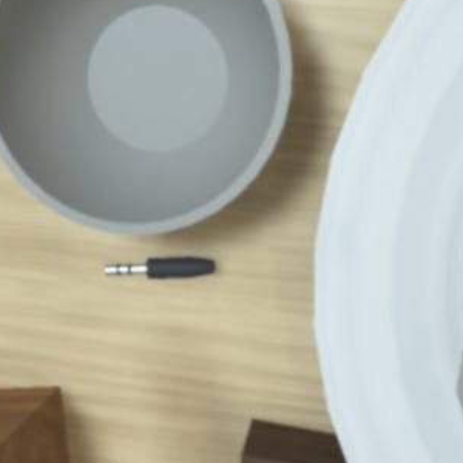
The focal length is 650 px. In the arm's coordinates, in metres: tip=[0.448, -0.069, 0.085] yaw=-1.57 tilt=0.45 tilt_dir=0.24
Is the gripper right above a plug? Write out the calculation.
Plug: at (165, 267)
Where the gripper would land: (260, 284)
Gap right in the picture ≈ -0.028 m
Gap up in the picture ≈ 0.006 m
Picture right, in the arm's axes = (cos(yaw), sin(yaw)) = (cos(-1.57), sin(-1.57)) = (0.001, -1.000)
Picture up, in the arm's axes = (-sin(yaw), cos(yaw)) = (1.000, 0.001)
Move = gap right · picture right + gap up · picture up = -0.028 · (0.001, -1.000) + 0.006 · (1.000, 0.001) = (0.006, 0.028) m
Goal = tip + move = (0.448, -0.069) + (0.006, 0.028) = (0.454, -0.041) m
Length of the move = √(0.006² + 0.028²) = 0.029 m
Lined up (within 0.02 m)? 0.029 ≥ 0.02, so no
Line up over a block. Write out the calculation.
Block: at (292, 462)
Where the gripper would land: (260, 284)
Gap right in the picture ≈ 0.010 m
Gap up in the picture ≈ -0.047 m
Picture right, in the arm's axes = (cos(yaw), sin(yaw)) = (cos(-1.57), sin(-1.57)) = (0.001, -1.000)
Picture up, in the arm's axes = (-sin(yaw), cos(yaw)) = (1.000, 0.001)
Move = gap right · picture right + gap up · picture up = 0.010 · (0.001, -1.000) + (-0.047) · (1.000, 0.001) = (-0.047, -0.010) m
Goal = tip + move = (0.448, -0.069) + (-0.047, -0.010) = (0.401, -0.079) m
Length of the move = √((-0.047)² + (-0.010)²) = 0.048 m
Lined up to begin with (within 0.02 m)? 0.048 ≥ 0.02, so no
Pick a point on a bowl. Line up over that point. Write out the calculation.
Bowl: at (133, 68)
Where the gripper would land: (260, 284)
Gap right in the picture ≈ -0.037 m
Gap up in the picture ≈ 0.066 m
Picture right, in the arm's axes = (cos(yaw), sin(yaw)) = (cos(-1.57), sin(-1.57)) = (0.001, -1.000)
Picture up, in the arm's axes = (-sin(yaw), cos(yaw)) = (1.000, 0.001)
Move = gap right · picture right + gap up · picture up = -0.037 · (0.001, -1.000) + 0.066 · (1.000, 0.001) = (0.066, 0.037) m
Goal = tip + move = (0.448, -0.069) + (0.066, 0.037) = (0.514, -0.032) m
Length of the move = √(0.066² + 0.037²) = 0.076 m
Lined up to begin with (within 0.02 m)? 0.076 ≥ 0.02, so no
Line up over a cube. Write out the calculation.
Cube: at (5, 446)
Where the gripper would land: (260, 284)
Gap right in the picture ≈ -0.067 m
Gap up in the picture ≈ -0.037 m
Picture right, in the arm's axes = (cos(yaw), sin(yaw)) = (cos(-1.57), sin(-1.57)) = (0.001, -1.000)
Picture up, in the arm's axes = (-sin(yaw), cos(yaw)) = (1.000, 0.001)
Move = gap right · picture right + gap up · picture up = -0.067 · (0.001, -1.000) + (-0.037) · (1.000, 0.001) = (-0.037, 0.067) m
Goal = tip + move = (0.448, -0.069) + (-0.037, 0.067) = (0.411, -0.002) m
Length of the move = √((-0.037)² + 0.067²) = 0.077 m
Lined up to begin with (within 0.02 m)? 0.077 ≥ 0.02, so no
